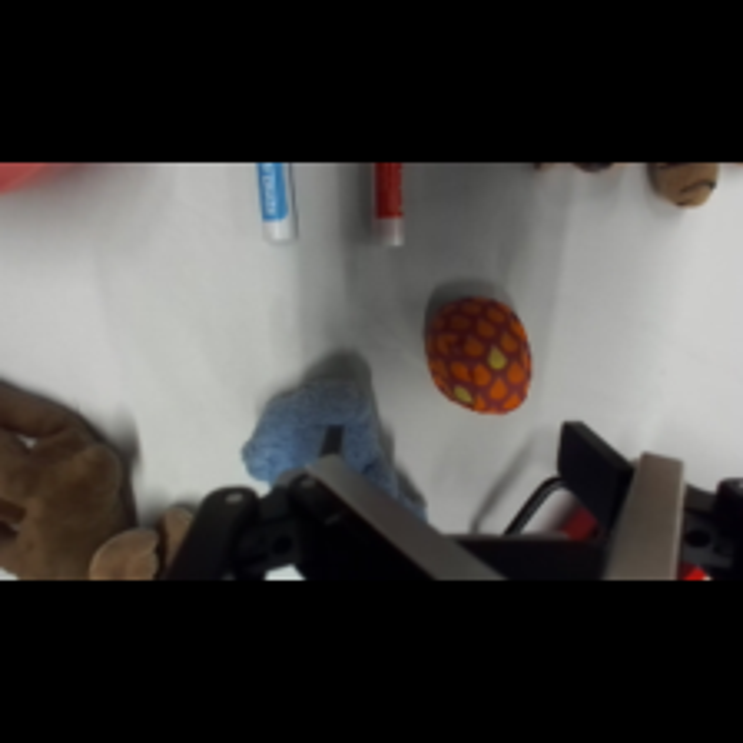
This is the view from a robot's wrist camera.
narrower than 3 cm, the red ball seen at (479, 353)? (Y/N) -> N
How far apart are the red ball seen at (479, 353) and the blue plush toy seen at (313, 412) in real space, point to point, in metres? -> Approximately 0.100 m.
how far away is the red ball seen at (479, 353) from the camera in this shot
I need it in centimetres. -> About 21.4 cm.
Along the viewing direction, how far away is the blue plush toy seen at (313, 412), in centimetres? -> Close to 23.5 cm.
